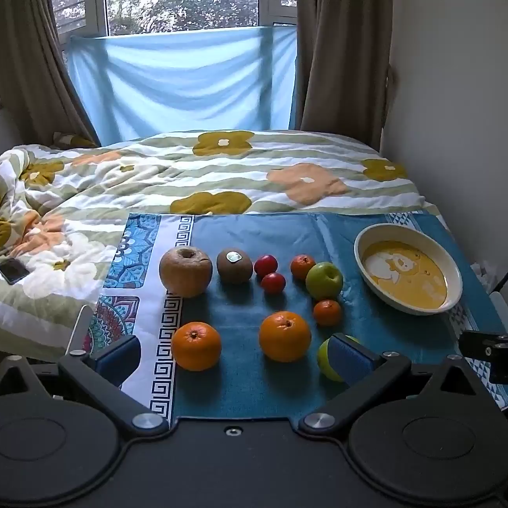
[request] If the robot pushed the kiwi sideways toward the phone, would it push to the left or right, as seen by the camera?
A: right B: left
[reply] B
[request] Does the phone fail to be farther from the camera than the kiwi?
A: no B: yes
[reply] A
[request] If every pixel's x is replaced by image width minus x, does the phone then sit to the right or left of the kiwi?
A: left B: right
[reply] B
